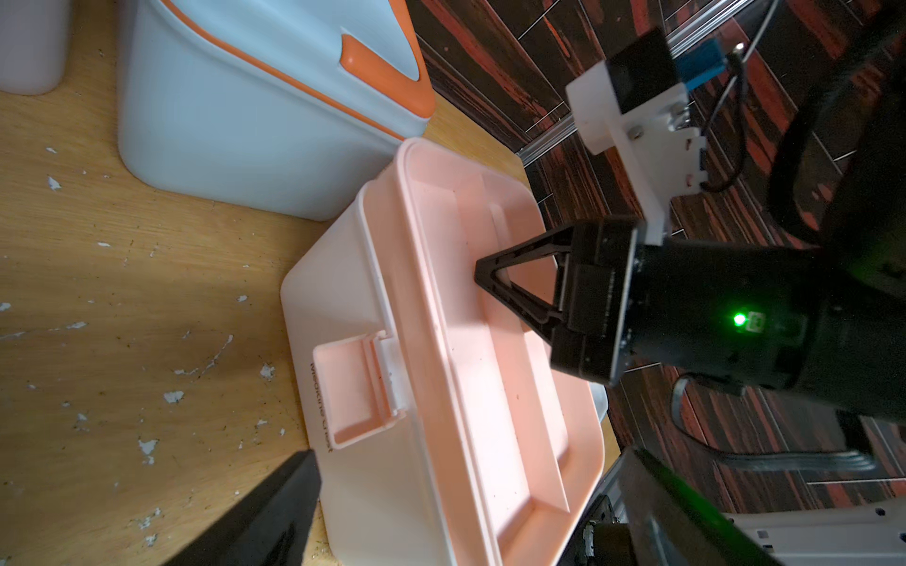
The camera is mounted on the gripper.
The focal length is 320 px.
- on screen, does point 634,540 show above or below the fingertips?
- Below
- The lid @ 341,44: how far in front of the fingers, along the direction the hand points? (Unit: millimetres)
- 145 mm
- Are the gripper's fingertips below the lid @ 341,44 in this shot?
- Yes
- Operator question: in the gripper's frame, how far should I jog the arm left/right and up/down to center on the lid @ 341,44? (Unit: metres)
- Left by 0.066 m, up by 0.120 m
